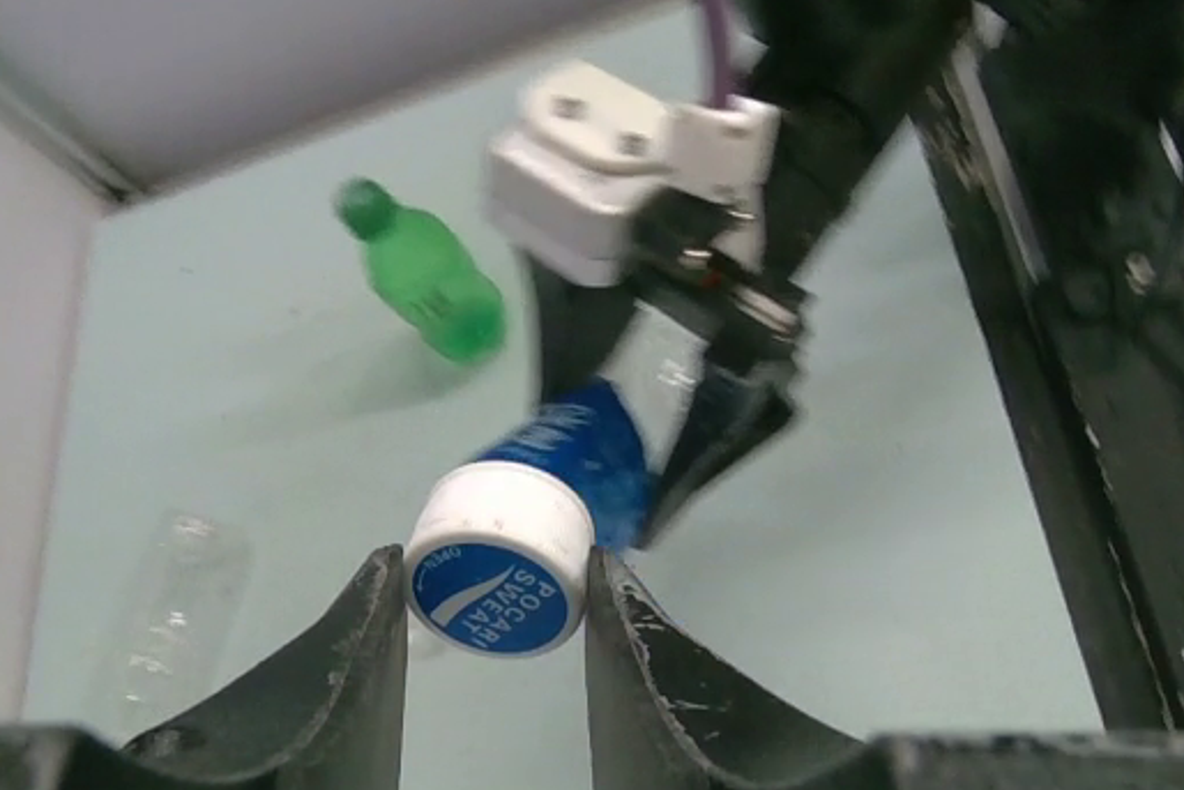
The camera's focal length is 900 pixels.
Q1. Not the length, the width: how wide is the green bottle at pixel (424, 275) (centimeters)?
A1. 5.9 cm or so.

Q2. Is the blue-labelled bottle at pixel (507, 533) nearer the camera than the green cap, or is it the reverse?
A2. The nearer one is the blue-labelled bottle.

